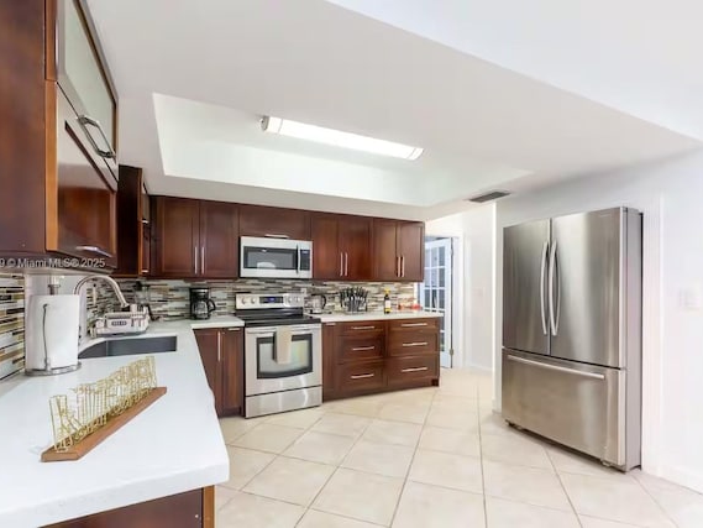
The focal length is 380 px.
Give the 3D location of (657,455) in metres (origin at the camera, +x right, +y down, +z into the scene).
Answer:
(1.91, 1.20, 2.45)

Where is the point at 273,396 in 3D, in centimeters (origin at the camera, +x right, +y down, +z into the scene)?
(-72, 121, 351)

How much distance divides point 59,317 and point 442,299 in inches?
189

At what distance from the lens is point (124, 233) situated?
8.46ft

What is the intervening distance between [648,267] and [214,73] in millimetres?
2771

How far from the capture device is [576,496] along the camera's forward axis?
7.25ft

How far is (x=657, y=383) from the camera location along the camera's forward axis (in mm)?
2472

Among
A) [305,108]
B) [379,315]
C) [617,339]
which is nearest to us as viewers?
[305,108]

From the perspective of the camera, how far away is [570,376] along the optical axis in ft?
8.80

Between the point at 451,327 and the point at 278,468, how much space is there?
3.58 metres

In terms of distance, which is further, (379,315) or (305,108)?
(379,315)

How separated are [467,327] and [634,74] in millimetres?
4017

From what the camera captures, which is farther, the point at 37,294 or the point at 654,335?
the point at 654,335

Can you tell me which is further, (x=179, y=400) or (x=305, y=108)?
(x=305, y=108)

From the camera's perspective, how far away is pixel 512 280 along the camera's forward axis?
3178 millimetres

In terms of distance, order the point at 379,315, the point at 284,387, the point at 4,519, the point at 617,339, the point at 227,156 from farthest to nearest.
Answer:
the point at 379,315 → the point at 284,387 → the point at 227,156 → the point at 617,339 → the point at 4,519

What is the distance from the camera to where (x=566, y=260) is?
271 cm

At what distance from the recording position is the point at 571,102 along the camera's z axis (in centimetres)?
167

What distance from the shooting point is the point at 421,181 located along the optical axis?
3856mm

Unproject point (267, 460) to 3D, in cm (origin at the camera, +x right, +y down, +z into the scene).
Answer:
(-57, 134, 261)

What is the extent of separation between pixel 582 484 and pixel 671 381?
0.84 metres

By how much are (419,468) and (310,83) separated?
236 centimetres

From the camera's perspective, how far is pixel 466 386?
4483 mm
